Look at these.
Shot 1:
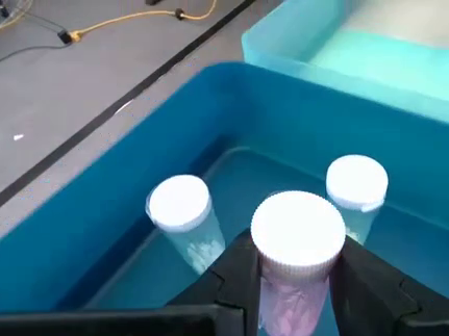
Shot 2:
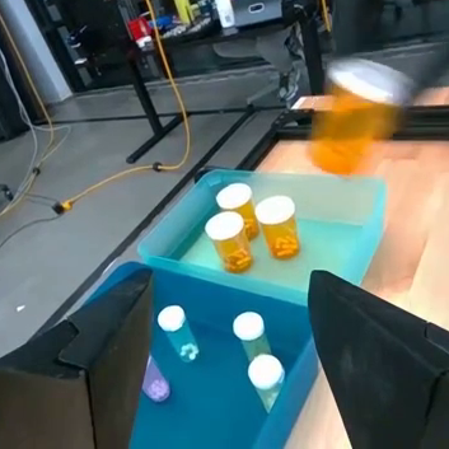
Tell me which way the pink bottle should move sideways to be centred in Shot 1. Left
